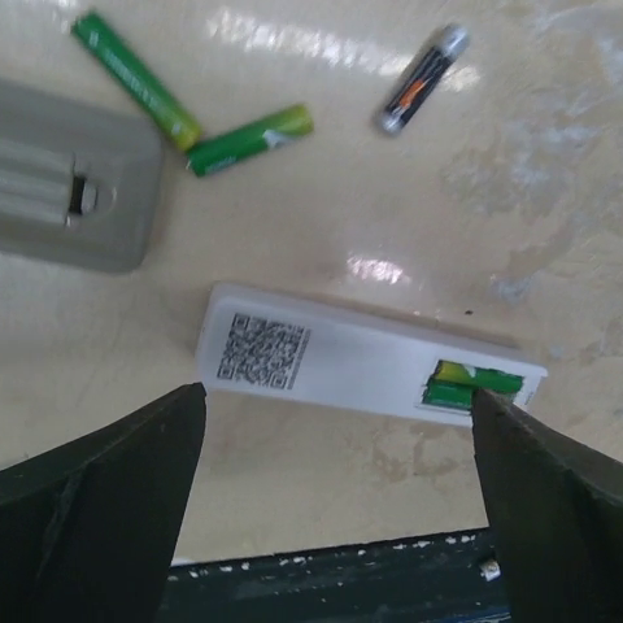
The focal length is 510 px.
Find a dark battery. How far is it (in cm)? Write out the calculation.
Pixel: (421, 83)
Endpoints: (383, 129), (463, 28)
Span in pixels = √((463 - 383)² + (129 - 28)²) = 129 px
True span ≈ 4.3 cm
Distance from the camera = focal length · true span / span in pixels = 510 · 4.3 / 129 = 17.0 cm
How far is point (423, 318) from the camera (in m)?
0.220
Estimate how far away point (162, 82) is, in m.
0.159
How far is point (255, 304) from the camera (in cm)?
17.6
